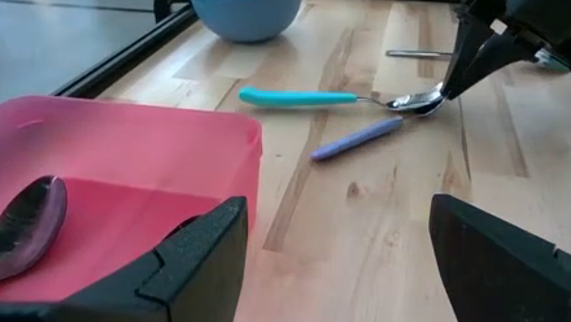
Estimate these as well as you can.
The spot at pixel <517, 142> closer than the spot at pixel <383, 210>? no
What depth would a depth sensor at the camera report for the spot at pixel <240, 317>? about 227mm
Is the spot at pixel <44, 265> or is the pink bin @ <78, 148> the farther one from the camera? the pink bin @ <78, 148>
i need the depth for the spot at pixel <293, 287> about 239mm
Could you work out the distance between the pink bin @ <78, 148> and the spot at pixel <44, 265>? about 89mm
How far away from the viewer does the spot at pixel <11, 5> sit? about 3203mm
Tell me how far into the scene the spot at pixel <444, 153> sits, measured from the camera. about 337mm
